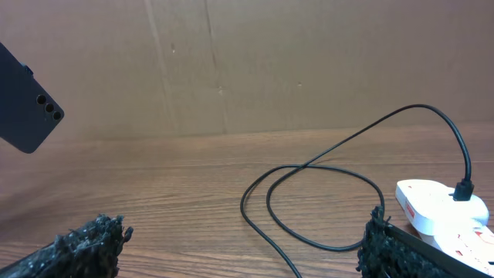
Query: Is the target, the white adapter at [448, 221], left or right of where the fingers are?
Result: right
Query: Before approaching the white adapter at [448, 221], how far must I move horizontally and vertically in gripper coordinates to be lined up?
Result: right by 21.6 cm and down by 11.9 cm
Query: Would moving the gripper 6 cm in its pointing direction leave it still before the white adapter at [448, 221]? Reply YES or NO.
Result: YES
